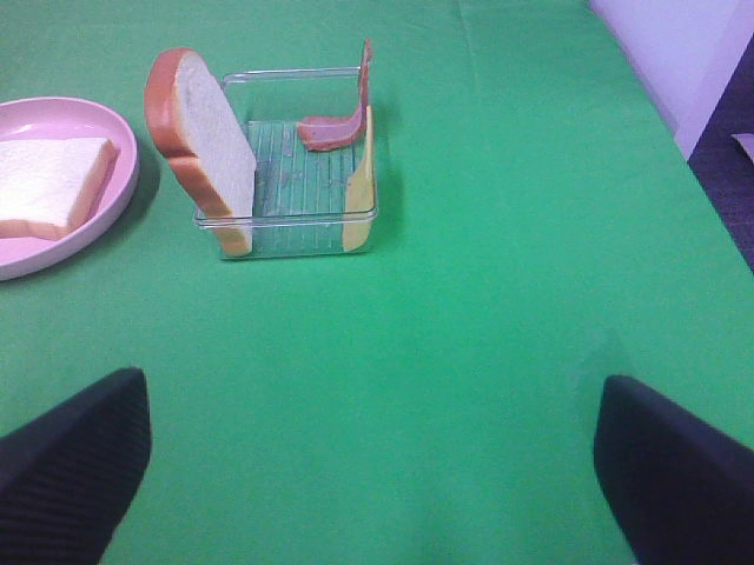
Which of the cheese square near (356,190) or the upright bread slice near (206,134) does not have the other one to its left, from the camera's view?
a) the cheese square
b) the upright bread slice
b) the upright bread slice
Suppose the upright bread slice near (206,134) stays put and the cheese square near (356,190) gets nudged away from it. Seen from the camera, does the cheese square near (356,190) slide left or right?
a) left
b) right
b) right
